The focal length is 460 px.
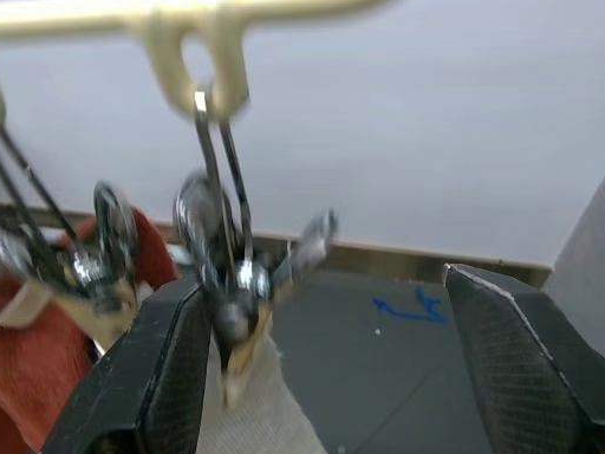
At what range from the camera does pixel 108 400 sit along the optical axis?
6.1 cm

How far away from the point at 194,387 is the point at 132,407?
21 mm

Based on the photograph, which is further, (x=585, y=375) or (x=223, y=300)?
(x=223, y=300)

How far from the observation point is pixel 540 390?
68 millimetres

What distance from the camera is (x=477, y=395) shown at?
0.092 meters

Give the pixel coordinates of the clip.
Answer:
[227,270]

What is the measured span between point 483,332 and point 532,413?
20mm

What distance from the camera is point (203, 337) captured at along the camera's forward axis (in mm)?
88

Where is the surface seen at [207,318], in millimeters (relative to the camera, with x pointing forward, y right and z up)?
(93, -20, -19)

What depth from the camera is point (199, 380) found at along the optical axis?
3.27 inches

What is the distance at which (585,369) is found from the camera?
66mm

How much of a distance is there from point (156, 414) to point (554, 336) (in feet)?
0.196

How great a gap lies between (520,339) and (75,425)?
0.067 metres

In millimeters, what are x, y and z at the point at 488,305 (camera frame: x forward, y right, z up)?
(86, 34, -15)

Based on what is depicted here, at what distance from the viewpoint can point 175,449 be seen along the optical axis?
0.228 feet

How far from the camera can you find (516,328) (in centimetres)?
7.4
